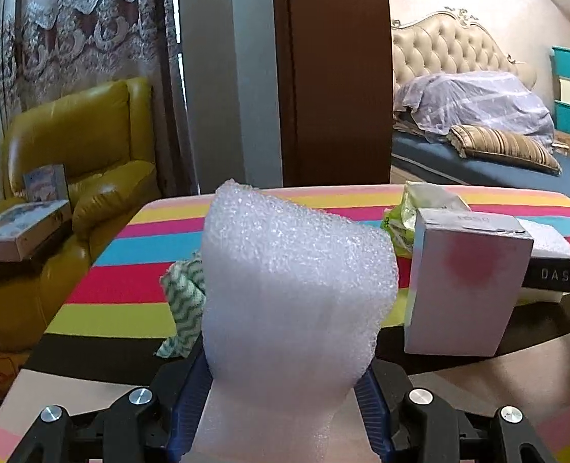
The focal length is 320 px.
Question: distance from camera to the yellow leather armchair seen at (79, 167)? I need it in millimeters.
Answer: Roughly 1174 mm.

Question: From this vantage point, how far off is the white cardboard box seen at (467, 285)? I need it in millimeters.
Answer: It's about 152 mm away.

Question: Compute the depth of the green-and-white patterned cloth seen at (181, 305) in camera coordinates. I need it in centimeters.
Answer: Approximately 16.4 cm.

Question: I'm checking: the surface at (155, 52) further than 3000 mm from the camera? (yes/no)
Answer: No

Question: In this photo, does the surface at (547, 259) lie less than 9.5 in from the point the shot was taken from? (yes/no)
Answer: Yes

